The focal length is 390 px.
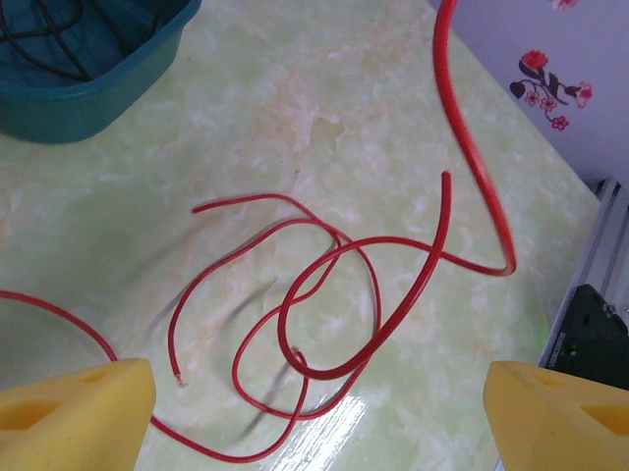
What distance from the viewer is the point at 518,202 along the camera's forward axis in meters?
0.418

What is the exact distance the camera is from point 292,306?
0.265 metres

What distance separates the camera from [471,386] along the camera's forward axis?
306 mm

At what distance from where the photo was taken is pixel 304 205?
0.979ft

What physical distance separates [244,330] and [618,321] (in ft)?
1.308

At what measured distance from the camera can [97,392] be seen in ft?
0.241

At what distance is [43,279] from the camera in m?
0.209

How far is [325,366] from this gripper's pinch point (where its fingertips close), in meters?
0.175

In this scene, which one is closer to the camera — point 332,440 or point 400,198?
point 332,440

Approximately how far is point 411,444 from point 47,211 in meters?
0.277

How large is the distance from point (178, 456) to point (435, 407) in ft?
0.597

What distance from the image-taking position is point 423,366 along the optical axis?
11.56 inches

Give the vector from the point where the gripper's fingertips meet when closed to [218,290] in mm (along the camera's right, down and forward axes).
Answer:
(-63, 6, 152)

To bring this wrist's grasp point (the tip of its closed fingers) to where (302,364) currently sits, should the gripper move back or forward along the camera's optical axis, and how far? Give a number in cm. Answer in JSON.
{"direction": "forward", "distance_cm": 15.5}

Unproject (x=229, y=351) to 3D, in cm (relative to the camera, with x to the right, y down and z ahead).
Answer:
(-5.2, 7.2, 23.8)

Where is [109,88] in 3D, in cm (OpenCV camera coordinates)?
(-10.7, -7.7, 20.0)

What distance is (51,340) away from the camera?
0.201m

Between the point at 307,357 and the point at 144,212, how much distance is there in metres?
0.141

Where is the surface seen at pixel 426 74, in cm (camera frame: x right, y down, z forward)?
(12.4, -18.0, 42.9)

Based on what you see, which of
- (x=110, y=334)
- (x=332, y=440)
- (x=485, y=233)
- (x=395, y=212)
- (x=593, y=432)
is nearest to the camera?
(x=593, y=432)

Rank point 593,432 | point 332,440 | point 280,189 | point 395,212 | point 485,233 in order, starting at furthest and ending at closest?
point 485,233 → point 395,212 → point 280,189 → point 332,440 → point 593,432

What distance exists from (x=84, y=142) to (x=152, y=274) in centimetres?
9.6

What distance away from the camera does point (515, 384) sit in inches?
3.20

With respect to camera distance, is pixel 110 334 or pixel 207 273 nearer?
pixel 110 334

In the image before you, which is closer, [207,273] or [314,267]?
[207,273]

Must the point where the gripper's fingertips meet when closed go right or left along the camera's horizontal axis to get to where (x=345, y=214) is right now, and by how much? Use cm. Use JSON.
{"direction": "right", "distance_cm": 2.4}

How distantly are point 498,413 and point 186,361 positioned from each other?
0.183 m
